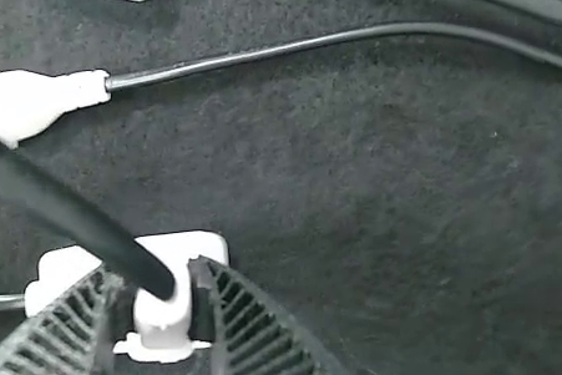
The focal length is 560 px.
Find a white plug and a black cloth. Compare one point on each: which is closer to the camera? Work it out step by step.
White plug: pixel (19, 102), depth ≈ 16.7 cm
Black cloth: pixel (406, 188), depth ≈ 14.5 cm
Depths: 14.5 < 16.7
Closer: black cloth
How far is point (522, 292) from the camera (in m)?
0.14
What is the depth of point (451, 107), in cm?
14.3
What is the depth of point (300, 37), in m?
0.15
